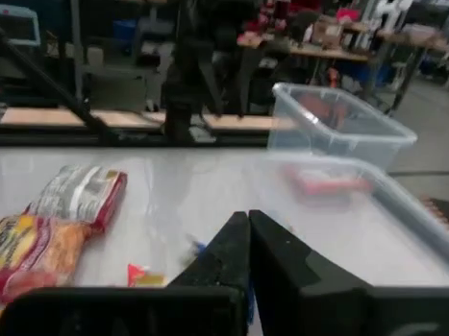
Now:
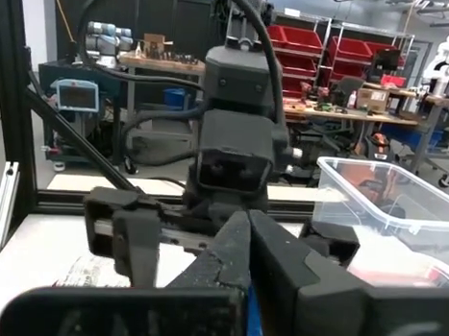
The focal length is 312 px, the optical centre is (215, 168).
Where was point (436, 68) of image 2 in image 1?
[388, 1]
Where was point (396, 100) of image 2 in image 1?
[350, 35]
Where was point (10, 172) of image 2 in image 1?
out of view
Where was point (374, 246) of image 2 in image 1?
[319, 161]
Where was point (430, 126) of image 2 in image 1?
[378, 61]
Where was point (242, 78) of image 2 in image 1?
moved
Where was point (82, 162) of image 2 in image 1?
[24, 103]
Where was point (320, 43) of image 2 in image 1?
out of view
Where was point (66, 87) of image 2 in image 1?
out of view
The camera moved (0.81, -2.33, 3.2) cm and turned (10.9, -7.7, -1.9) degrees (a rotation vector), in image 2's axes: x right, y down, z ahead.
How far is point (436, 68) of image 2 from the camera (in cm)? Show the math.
In image 1: (388, 1)
Lens distortion: small
Without the rotation = (388, 1) rotated by (-10.9, 7.7, 1.9) degrees = (435, 67)
Shift in x = 435 - 436 = -1 px, too small to triangulate
Depth by eye ≈ 308.1 cm
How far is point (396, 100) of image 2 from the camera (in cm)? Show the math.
In image 1: (350, 35)
Lens distortion: small
Without the rotation = (350, 35) rotated by (-10.9, 7.7, 1.9) degrees = (397, 99)
Shift in x = 397 - 396 = 1 px, too small to triangulate
Depth by eye ≈ 353.3 cm
